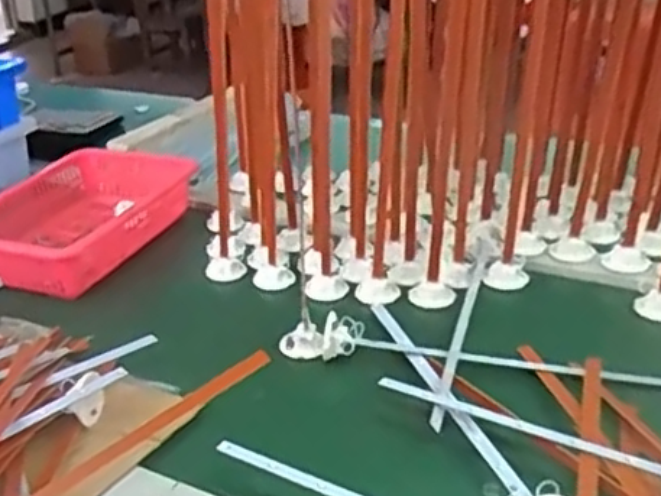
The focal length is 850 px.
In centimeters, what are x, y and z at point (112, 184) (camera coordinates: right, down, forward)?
(-27.2, -7.8, 103.6)

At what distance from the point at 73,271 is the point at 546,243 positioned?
455mm

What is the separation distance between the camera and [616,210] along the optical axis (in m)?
0.87

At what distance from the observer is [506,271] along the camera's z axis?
0.80m

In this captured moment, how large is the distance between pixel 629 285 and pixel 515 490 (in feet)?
1.06

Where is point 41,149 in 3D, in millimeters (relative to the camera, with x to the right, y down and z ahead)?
(-401, -135, 1150)

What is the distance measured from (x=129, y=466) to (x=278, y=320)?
8.96 inches

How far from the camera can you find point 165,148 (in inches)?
42.16

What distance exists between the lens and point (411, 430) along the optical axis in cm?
59.5

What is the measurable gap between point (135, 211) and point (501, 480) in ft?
1.55

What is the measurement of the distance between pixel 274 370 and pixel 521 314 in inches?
8.61

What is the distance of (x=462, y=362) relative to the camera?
2.168 feet

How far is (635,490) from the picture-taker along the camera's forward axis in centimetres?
52.0

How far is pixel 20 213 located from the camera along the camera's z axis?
0.92m

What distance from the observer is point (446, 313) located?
0.76m

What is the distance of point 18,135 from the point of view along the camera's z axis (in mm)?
1078

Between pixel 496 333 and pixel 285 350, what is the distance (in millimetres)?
171

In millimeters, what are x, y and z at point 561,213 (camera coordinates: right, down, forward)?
(215, -29, 870)
